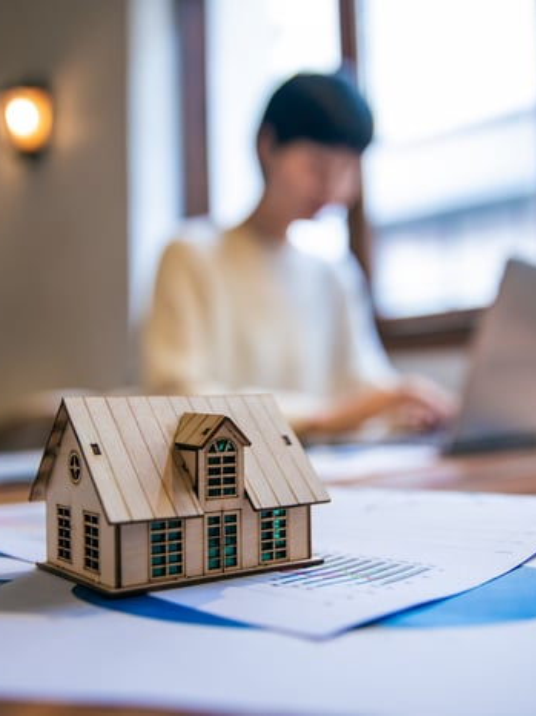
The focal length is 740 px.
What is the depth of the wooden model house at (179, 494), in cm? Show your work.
Endpoints: (30, 496), (327, 492)
Physical span ~ 13.1 cm
Apparent span = sqrt((327 - 30)**2 + (496 - 492)**2) = 297 px
Depth = focal length * physical span / apparent span = 740 * 13.1 / 297 = 32.6 cm
